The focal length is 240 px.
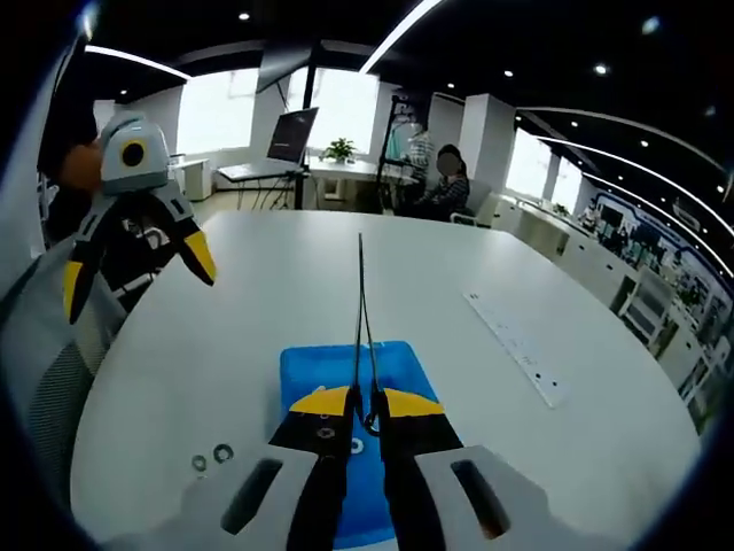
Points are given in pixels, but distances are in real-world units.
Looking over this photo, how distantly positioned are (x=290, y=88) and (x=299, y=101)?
31.9cm

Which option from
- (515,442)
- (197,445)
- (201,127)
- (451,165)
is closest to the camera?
(197,445)

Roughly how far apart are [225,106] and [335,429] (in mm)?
4995

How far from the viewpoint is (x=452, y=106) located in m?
3.598

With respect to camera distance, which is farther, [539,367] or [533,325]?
[533,325]

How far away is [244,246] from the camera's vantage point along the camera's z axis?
1.530ft

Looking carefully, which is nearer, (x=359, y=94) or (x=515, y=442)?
(x=515, y=442)

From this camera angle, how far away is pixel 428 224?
0.811 meters

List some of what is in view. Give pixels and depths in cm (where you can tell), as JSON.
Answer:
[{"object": "tweezers", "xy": [361, 301]}, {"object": "container", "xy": [312, 370], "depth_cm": 20.9}]

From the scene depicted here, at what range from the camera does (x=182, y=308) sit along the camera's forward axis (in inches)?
10.80

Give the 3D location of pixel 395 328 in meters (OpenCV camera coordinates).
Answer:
(0.036, 0.065, 0.322)

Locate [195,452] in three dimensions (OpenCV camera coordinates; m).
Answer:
(-0.148, 0.148, 0.127)

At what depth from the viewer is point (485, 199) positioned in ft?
6.552

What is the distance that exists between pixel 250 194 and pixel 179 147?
1.957 m

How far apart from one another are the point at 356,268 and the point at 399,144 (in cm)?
169.0

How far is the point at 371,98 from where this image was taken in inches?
135.38

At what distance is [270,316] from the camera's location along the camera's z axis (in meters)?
0.303

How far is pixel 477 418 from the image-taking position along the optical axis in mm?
209
